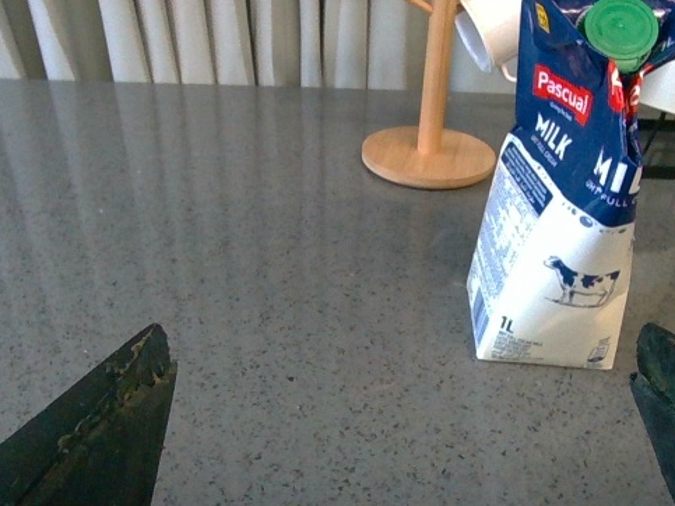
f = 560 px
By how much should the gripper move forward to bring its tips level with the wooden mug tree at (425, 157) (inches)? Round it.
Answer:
16 inches
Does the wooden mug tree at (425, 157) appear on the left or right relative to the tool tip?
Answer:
right
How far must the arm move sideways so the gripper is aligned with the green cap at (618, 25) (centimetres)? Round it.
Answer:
right: 11 centimetres
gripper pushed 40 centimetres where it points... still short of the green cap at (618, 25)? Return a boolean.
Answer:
false
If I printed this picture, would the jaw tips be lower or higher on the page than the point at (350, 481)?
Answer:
higher
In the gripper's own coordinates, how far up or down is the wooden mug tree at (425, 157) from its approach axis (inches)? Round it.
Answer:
down: 6 inches
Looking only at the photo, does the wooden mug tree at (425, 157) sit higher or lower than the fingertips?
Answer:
higher
